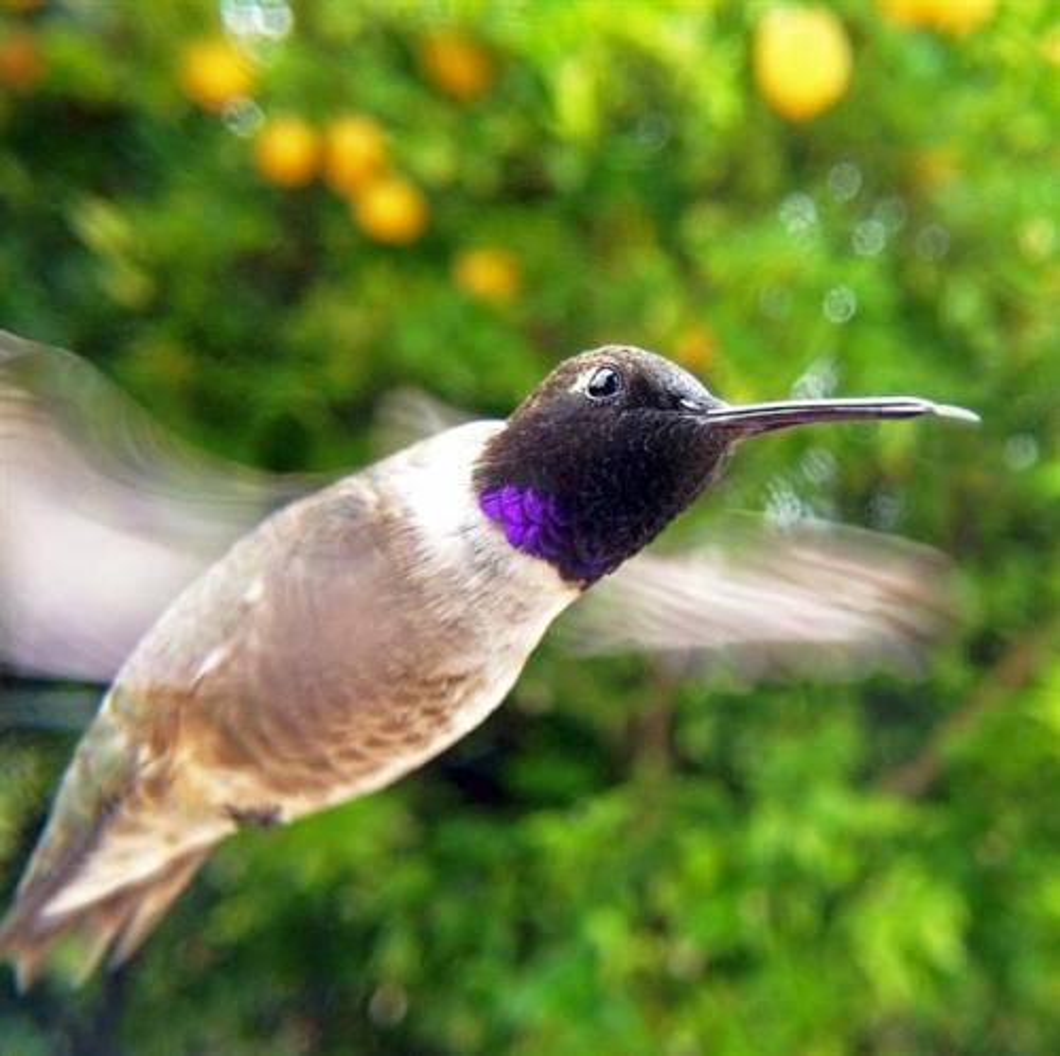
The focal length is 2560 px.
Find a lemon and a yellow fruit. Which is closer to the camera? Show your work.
Lemon: at (802, 60), depth ~ 155.7 cm
Yellow fruit: at (352, 153), depth ~ 175.3 cm
Compare the depths: 155.7 < 175.3
Closer to the camera: lemon
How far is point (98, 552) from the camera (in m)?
0.90
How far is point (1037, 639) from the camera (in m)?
2.29
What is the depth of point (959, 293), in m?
1.99
